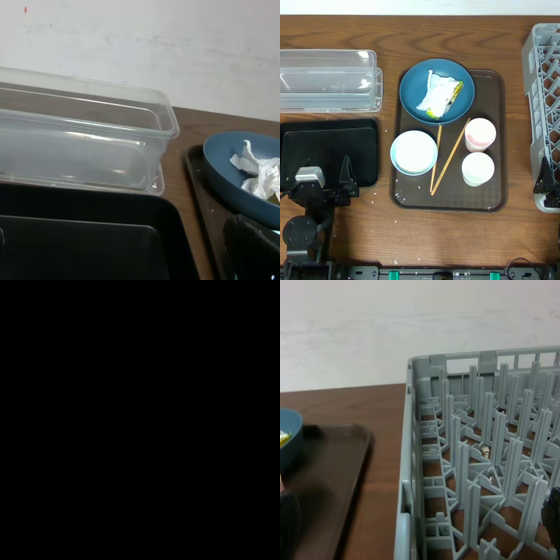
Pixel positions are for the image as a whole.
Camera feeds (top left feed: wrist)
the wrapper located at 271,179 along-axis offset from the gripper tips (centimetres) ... 20.7
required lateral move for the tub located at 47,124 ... left
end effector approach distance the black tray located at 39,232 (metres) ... 0.128
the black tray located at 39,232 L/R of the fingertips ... left
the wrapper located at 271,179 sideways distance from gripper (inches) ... 8.4 to the right
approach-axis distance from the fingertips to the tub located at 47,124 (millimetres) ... 194
